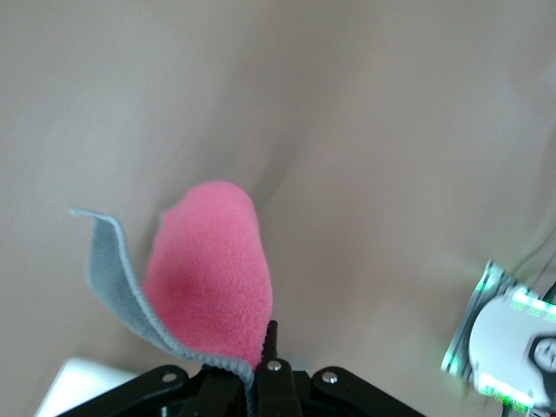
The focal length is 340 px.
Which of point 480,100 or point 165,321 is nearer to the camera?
point 165,321

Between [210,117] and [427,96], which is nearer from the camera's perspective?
[210,117]

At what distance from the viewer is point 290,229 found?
1.392 feet

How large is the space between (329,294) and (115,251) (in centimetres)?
30.6

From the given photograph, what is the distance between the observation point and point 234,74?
38.7 centimetres

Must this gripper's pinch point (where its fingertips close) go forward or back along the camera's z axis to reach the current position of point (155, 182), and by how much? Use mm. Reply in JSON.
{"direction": "forward", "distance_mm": 198}

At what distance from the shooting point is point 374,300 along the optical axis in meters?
0.48

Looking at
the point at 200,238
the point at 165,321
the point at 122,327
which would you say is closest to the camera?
the point at 165,321

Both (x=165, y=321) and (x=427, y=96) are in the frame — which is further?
(x=427, y=96)

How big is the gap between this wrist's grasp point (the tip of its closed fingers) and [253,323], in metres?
0.03

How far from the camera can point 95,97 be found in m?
0.34

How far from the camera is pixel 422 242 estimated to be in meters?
0.51

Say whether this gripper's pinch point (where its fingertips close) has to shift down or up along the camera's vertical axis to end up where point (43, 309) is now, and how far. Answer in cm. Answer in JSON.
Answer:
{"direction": "down", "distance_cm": 3.4}

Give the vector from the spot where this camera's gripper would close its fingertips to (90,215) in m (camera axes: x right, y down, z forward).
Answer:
(-0.167, -0.060, 0.148)

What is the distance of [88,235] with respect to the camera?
1.117ft

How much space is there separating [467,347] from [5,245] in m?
0.64

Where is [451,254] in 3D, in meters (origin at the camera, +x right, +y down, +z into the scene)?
(0.270, 0.066, 0.529)

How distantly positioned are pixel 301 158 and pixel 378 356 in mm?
308

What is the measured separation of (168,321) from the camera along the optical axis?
0.14 metres

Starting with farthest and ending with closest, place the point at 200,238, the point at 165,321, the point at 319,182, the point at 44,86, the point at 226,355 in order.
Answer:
1. the point at 319,182
2. the point at 44,86
3. the point at 200,238
4. the point at 165,321
5. the point at 226,355

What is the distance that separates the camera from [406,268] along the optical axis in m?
0.50

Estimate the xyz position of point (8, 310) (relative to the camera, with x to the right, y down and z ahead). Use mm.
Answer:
(-261, 94, 319)

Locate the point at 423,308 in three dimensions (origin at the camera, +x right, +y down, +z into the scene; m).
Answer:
(0.219, 0.148, 0.515)

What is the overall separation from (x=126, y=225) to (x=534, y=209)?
0.67m

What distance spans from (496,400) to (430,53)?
1.951 ft

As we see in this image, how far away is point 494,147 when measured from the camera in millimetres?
553

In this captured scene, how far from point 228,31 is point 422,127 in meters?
0.30
